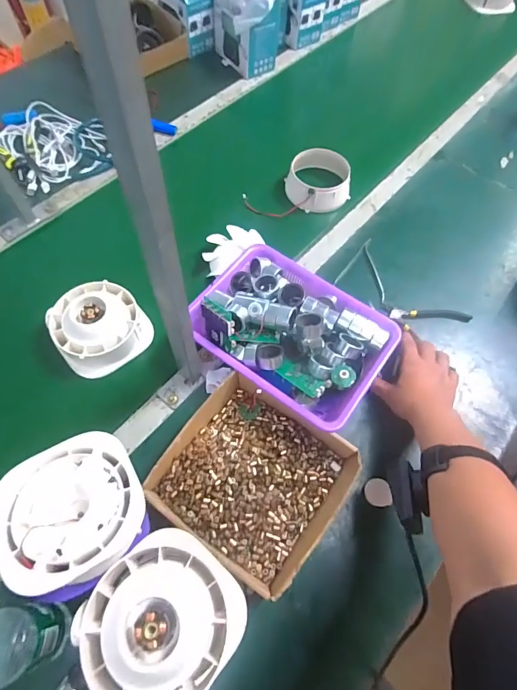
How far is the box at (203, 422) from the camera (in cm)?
51.2
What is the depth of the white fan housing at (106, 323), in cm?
61.0
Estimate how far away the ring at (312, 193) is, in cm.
77.0
